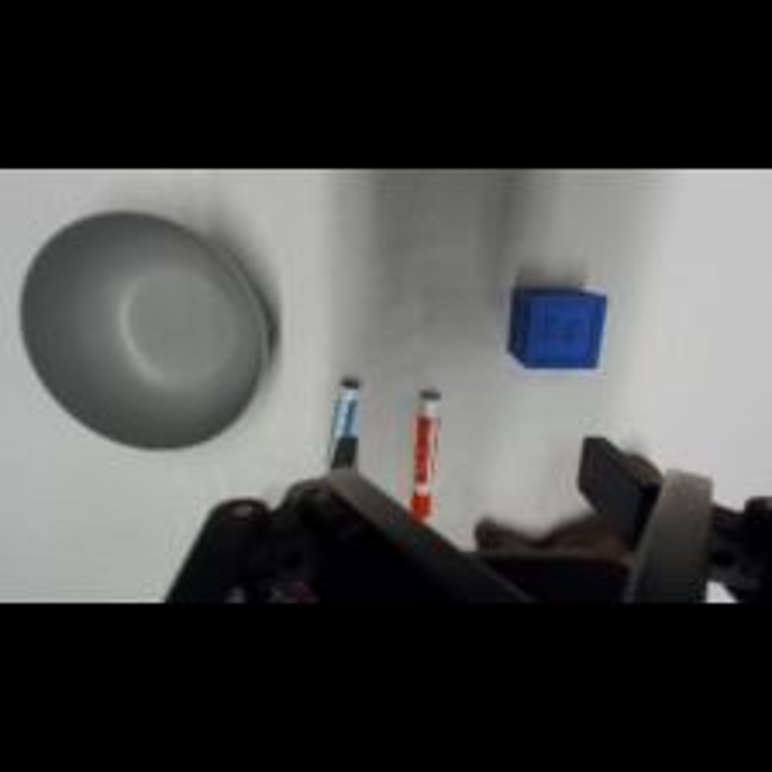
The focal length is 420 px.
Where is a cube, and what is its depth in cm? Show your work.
Position in the image: (549, 329)
Edge pixels: (558, 291), (558, 367)
Span in the image = 367 - 291 = 76 px
Actual span ≈ 5.6 cm
Depth = focal length * actual span / span in the image = 420 * 5.6 / 76 = 30.9 cm
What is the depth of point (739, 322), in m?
0.351
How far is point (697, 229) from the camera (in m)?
0.331
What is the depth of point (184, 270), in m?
0.341
